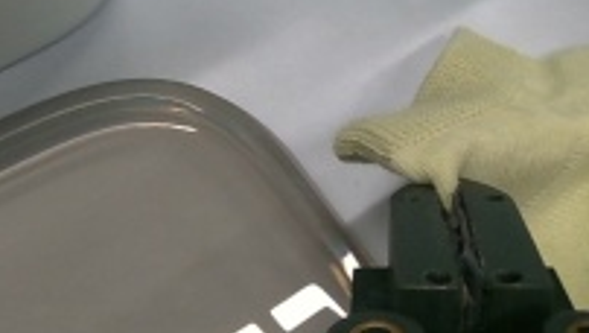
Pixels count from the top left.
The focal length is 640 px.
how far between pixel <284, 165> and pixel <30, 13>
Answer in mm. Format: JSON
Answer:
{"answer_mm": 61}
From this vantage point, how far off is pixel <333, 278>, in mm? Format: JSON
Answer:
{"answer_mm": 127}
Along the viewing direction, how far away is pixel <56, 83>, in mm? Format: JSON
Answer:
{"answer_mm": 152}
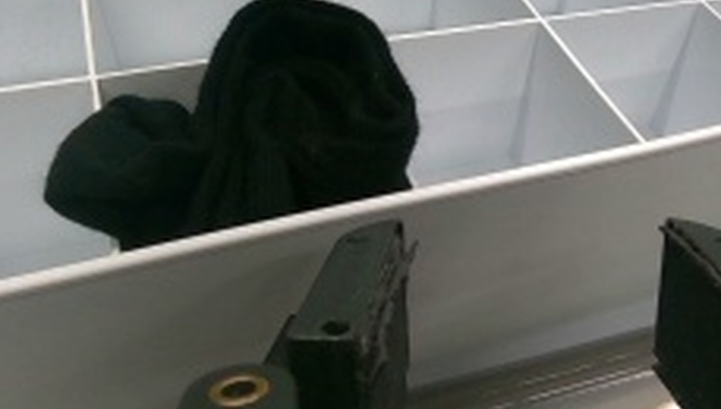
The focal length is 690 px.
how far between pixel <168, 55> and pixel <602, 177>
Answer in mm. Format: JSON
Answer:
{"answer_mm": 181}
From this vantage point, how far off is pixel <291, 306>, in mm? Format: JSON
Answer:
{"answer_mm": 127}
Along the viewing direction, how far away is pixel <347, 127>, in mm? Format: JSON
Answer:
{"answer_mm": 145}
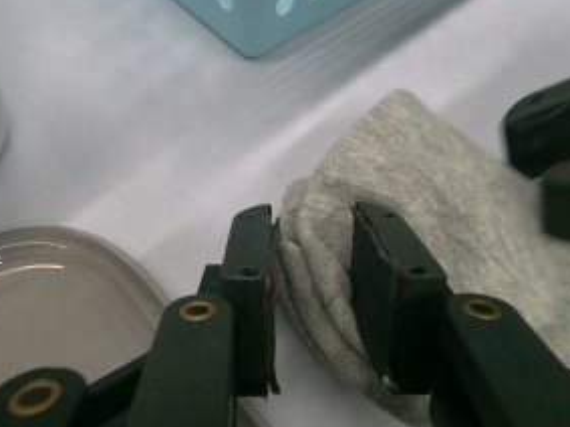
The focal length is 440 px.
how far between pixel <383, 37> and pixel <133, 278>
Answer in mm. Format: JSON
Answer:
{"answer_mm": 133}
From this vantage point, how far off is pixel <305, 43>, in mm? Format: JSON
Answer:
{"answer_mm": 168}
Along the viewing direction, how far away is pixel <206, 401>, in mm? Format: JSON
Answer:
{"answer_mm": 52}
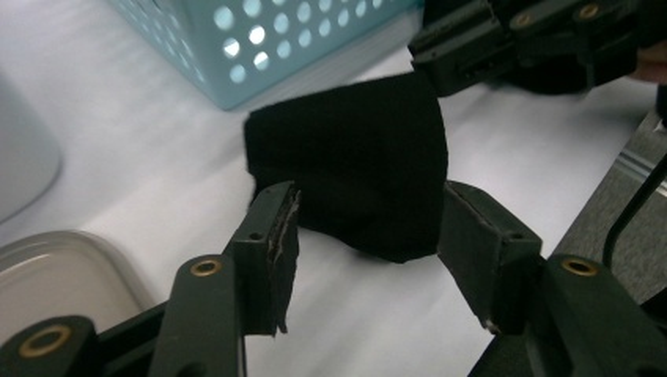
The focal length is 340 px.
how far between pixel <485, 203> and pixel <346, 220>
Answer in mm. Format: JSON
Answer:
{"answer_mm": 69}
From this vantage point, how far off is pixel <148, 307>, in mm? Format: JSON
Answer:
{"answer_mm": 131}
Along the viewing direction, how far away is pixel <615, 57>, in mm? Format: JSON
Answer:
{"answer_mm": 124}
